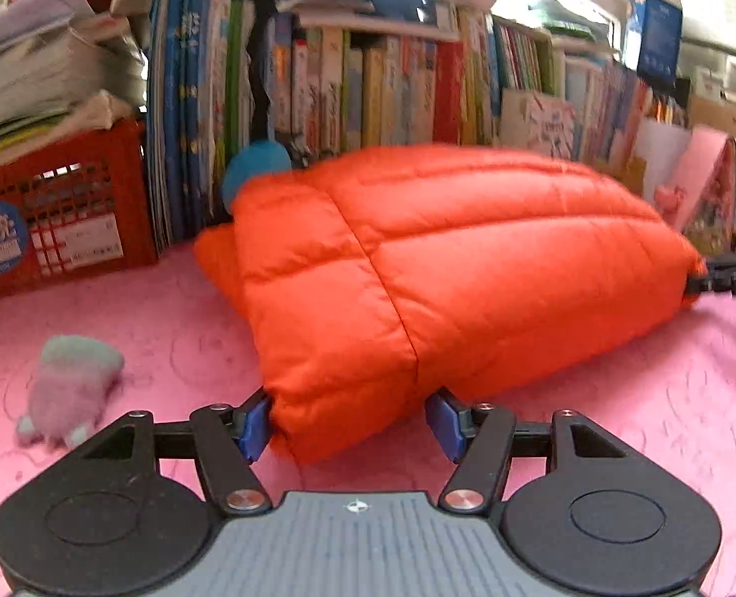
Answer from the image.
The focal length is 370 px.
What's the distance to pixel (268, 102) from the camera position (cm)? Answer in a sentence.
The depth at pixel (268, 102) is 31.5 cm.

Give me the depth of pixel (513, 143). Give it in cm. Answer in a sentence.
Pixel (513, 143) sits 47.1 cm from the camera.

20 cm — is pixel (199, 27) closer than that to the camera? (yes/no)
No.

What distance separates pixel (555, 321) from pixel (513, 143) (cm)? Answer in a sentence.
The direct distance between pixel (555, 321) and pixel (513, 143) works out to 41.5 cm.

